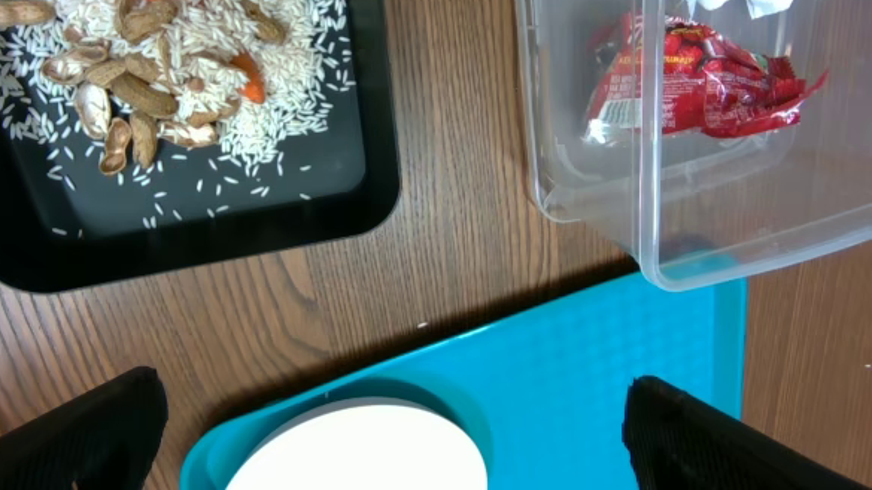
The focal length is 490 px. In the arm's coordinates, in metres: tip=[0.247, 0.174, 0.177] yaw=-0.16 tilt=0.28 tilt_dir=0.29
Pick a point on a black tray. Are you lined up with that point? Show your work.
Black tray: at (12, 204)
Spot straight below the gripper: (310, 176)
Error right in the picture: about -0.140 m
Error up in the picture: about -0.004 m
Picture right, in the arm's axes = (cos(yaw), sin(yaw)) = (cos(-0.16), sin(-0.16)) = (0.987, -0.159)
Picture up, in the arm's axes = (-sin(yaw), cos(yaw)) = (0.159, 0.987)
Move = error right * picture right + error up * picture up = -0.140 * (0.987, -0.159) + (-0.004) * (0.159, 0.987) = (-0.139, 0.018) m
New position = tip + move = (0.247, 0.174) + (-0.139, 0.018) = (0.108, 0.192) m
Distance to move = sqrt((-0.139)^2 + 0.018^2) = 0.140 m
Lined up (within 0.02 m)? 0.140 >= 0.02, so no
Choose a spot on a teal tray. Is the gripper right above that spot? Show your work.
Teal tray: at (525, 379)
Spot straight below the gripper: (310, 176)
Error right in the picture: about 0.146 m
Error up in the picture: about -0.156 m
Picture right, in the arm's axes = (cos(yaw), sin(yaw)) = (cos(-0.16), sin(-0.16)) = (0.987, -0.159)
Picture up, in the arm's axes = (-sin(yaw), cos(yaw)) = (0.159, 0.987)
Move = error right * picture right + error up * picture up = 0.146 * (0.987, -0.159) + (-0.156) * (0.159, 0.987) = (0.119, -0.177) m
New position = tip + move = (0.247, 0.174) + (0.119, -0.177) = (0.366, -0.003) m
Distance to move = sqrt(0.119^2 + (-0.177)^2) = 0.213 m
Lined up (within 0.02 m)? 0.213 >= 0.02, so no
